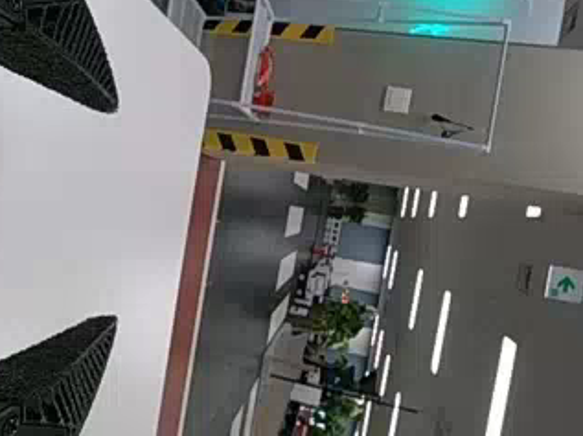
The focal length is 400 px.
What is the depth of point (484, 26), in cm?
196.0
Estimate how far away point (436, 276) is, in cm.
724.6
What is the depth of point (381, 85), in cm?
205.4
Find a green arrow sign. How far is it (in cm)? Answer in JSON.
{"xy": [567, 286], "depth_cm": 272.6}
